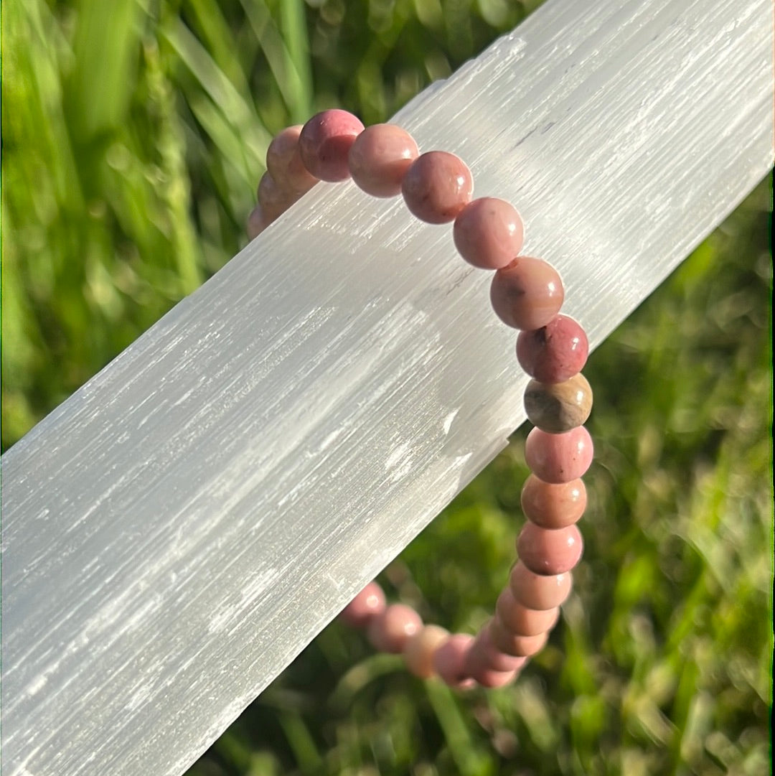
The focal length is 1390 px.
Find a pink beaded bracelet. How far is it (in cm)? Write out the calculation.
Position in the image: (534, 351)
Edge pixels: (402, 130), (538, 650)
Size in pixels = √((538 - 402)² + (650 - 130)²) = 537 px
True size ≈ 5.5 cm
Distance from the camera = focal length · true size / size in pixels = 1390 · 5.5 / 537 = 14.2 cm
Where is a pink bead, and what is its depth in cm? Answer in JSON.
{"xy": [437, 187], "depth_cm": 13.4}
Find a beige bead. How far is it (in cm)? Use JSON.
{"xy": [558, 403], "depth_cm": 13.8}
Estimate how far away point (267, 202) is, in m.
0.152
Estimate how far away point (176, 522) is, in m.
0.130
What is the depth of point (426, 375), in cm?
14.0
